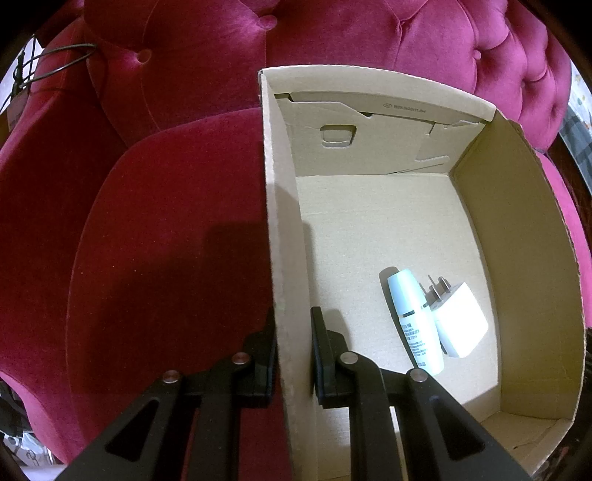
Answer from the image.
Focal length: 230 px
Input: How far into the scene is the point at (x=338, y=87), counting from the camera? Answer in cm. Number only.
Output: 12
Input: Of the point at (x=129, y=358) and the point at (x=123, y=236), which has the smaller depth?
Output: point at (x=129, y=358)
Input: Is the point at (x=230, y=292) less than 44 cm out from the lens?
Output: yes
Input: With the point at (x=356, y=374) as zero, what's the depth of the point at (x=377, y=322)? Answer in cm. Number only.
Output: 9
Input: need distance the point at (x=129, y=358) to the point at (x=254, y=417)
Answer in cm. Number only.
Output: 12
